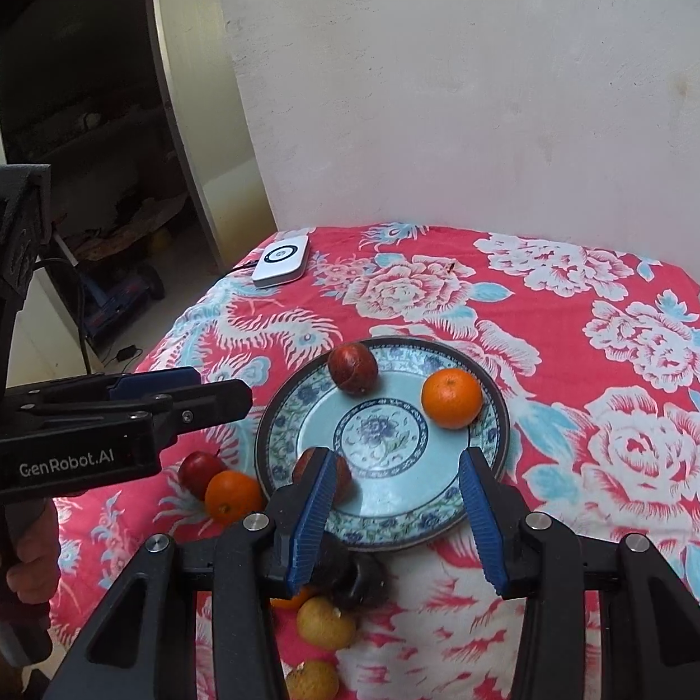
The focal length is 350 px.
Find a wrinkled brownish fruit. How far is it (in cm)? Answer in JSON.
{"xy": [350, 361], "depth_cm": 21.0}
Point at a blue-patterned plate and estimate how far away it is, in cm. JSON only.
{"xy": [403, 460], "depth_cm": 18.8}
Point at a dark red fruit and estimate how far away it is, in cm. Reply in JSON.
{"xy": [198, 467], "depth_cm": 16.9}
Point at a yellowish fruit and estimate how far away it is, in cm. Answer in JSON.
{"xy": [322, 624], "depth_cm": 11.2}
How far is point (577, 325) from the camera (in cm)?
25.4
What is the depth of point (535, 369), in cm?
22.7
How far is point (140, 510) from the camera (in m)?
0.18
